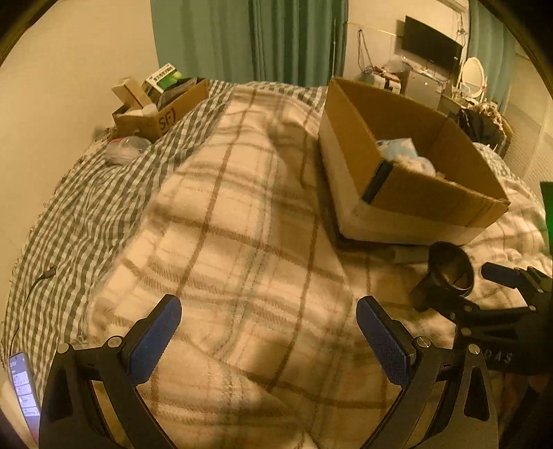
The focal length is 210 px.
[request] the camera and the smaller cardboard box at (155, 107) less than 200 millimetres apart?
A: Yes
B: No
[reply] B: No
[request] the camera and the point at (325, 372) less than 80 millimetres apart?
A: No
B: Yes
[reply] A: No
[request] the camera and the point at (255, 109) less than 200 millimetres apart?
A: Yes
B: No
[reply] B: No
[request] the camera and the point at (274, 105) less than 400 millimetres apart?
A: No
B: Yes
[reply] B: Yes
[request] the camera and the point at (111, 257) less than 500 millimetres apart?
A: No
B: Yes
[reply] B: Yes
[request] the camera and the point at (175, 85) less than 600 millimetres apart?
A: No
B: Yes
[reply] B: Yes
